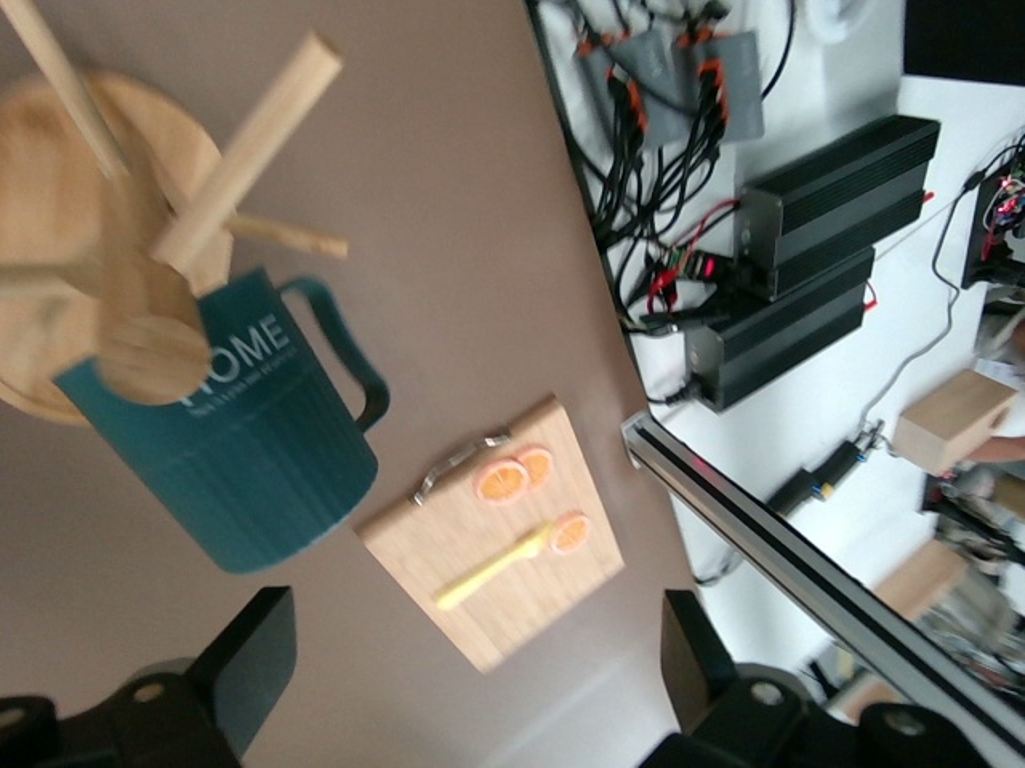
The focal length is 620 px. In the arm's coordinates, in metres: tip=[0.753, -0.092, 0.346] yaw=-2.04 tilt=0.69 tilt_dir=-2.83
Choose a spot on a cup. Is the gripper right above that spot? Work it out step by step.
Cup: at (225, 440)
Spot straight below the gripper: (347, 421)
Gap right in the image ≈ -0.045 m
Gap up in the image ≈ 0.015 m (as if seen from straight overhead; perspective puts the point's pixel below the landing spot)
Image right, in the arm's axes = (cos(yaw), sin(yaw)) = (cos(-2.04), sin(-2.04)) = (-0.452, -0.892)
Image up, in the arm's axes = (-sin(yaw), cos(yaw)) = (0.892, -0.452)
Move = gap right × image right + gap up × image up = -0.045 × (-0.452, -0.892) + 0.015 × (0.892, -0.452) = (0.034, 0.033) m
New position = tip + move = (0.753, -0.092) + (0.034, 0.033) = (0.787, -0.059) m
Length of the move = √(0.034² + 0.033²) = 0.047 m
Lined up (within 0.02 m)? 0.047 ≥ 0.02, so no
